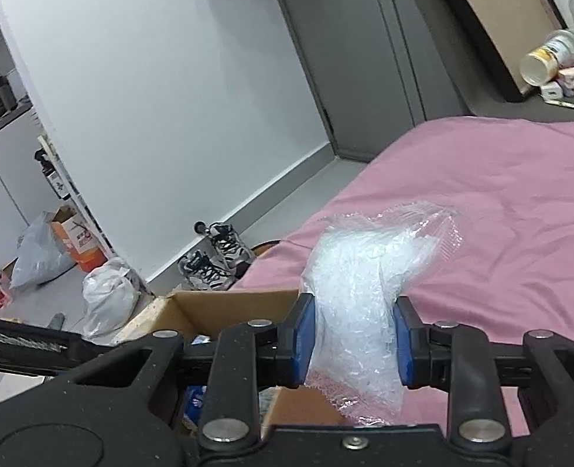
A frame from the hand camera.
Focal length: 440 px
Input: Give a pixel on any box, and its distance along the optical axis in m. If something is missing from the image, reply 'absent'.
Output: [226, 299], 0.36m
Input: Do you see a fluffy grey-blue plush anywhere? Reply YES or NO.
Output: NO.
